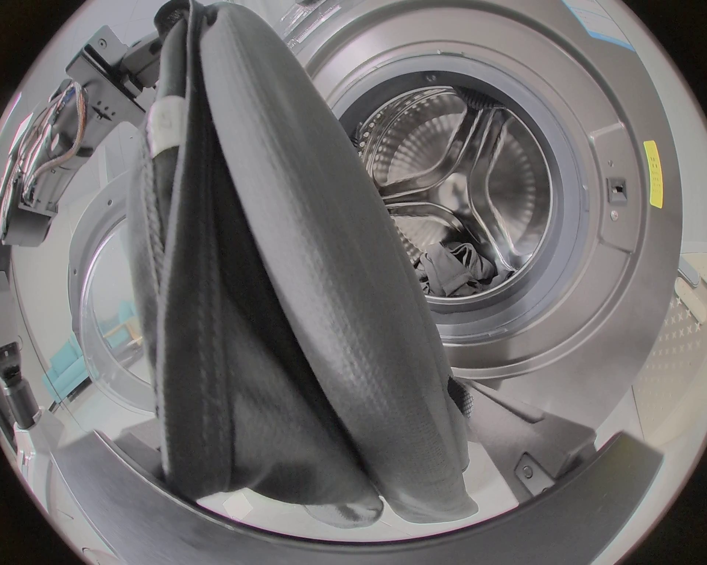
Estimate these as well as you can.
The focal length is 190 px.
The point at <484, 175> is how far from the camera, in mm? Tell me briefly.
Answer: I'd say 322 millimetres.
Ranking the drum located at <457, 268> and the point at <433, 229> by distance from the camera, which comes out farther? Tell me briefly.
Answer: The point at <433, 229> is the more distant one.
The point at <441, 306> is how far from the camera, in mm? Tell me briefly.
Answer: Close to 274 millimetres.
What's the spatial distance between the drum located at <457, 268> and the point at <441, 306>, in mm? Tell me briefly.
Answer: Roughly 74 millimetres.
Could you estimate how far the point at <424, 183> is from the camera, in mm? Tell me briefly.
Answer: Approximately 407 millimetres.
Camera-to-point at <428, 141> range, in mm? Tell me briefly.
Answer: Maybe 358 millimetres.
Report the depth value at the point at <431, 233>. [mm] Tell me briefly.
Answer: Close to 469 millimetres.
